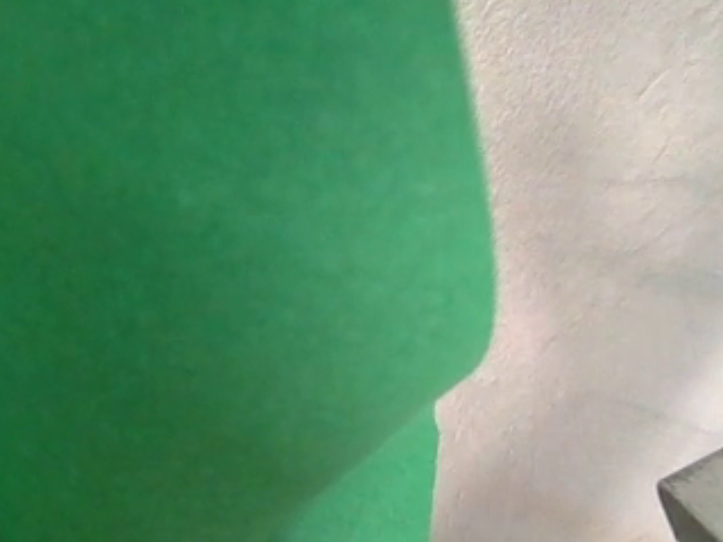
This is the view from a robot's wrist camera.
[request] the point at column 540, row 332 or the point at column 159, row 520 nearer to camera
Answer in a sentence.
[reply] Of the point at column 540, row 332 and the point at column 159, row 520, the shallower in depth is the point at column 159, row 520.
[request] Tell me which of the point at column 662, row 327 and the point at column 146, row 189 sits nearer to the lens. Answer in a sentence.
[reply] Of the point at column 146, row 189 and the point at column 662, row 327, the one nearer the lens is the point at column 146, row 189.
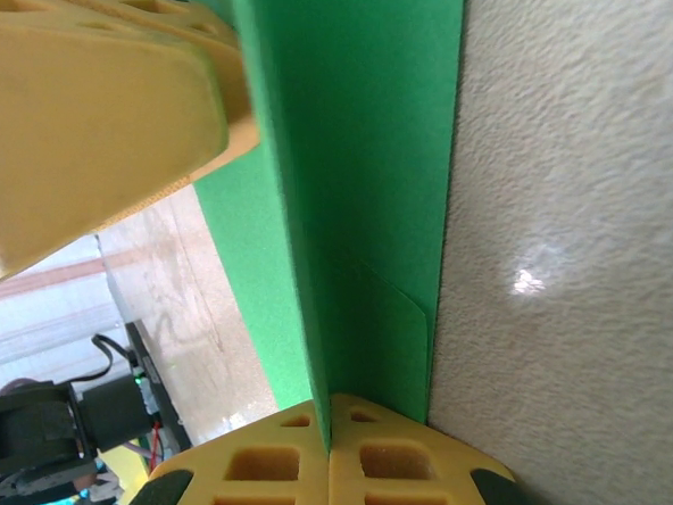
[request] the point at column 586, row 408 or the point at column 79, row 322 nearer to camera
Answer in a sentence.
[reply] Of the point at column 586, row 408 and the point at column 79, row 322, the shallower in depth is the point at column 586, row 408.
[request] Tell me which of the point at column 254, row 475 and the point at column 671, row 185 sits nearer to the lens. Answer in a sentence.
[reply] Of the point at column 671, row 185 and the point at column 254, row 475, the one nearer the lens is the point at column 671, row 185.
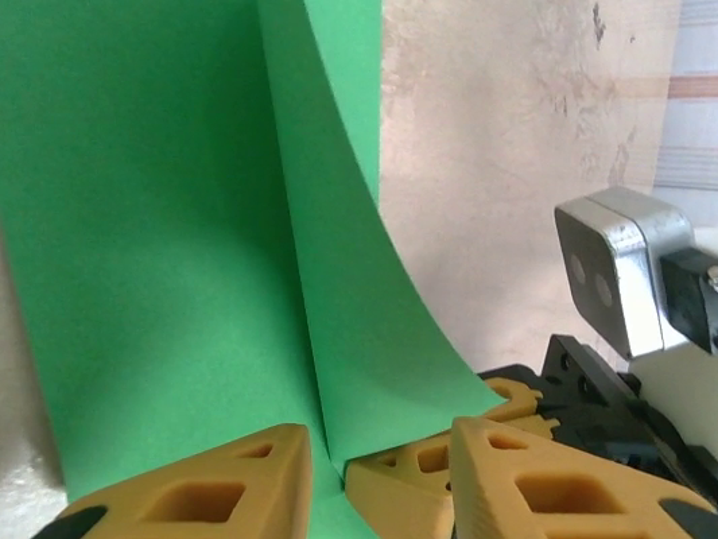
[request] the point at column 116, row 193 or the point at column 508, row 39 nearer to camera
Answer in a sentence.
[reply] Of the point at column 116, row 193 and the point at column 508, row 39, the shallower in depth is the point at column 116, row 193.
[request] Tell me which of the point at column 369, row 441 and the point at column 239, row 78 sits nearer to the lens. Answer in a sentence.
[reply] Of the point at column 239, row 78 and the point at column 369, row 441, the one nearer the lens is the point at column 239, row 78.
